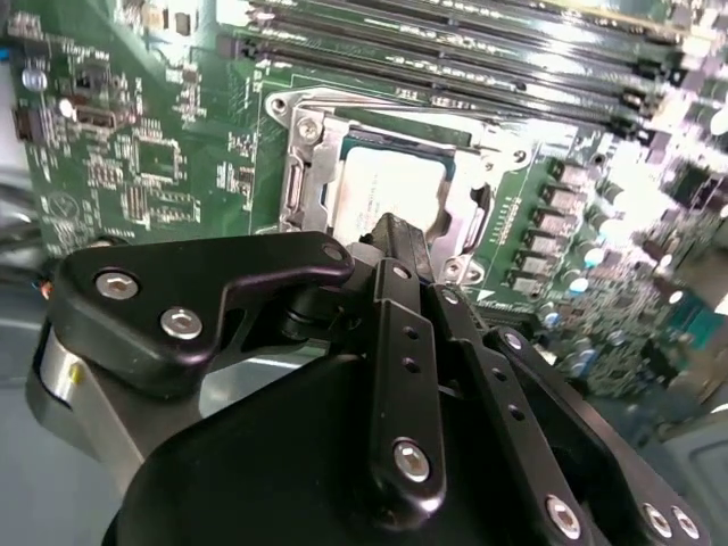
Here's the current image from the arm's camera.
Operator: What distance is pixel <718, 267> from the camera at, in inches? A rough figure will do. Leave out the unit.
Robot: 7
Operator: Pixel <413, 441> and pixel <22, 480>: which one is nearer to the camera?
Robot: pixel <413, 441>
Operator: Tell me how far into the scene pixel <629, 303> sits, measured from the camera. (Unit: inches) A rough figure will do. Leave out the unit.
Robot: 8
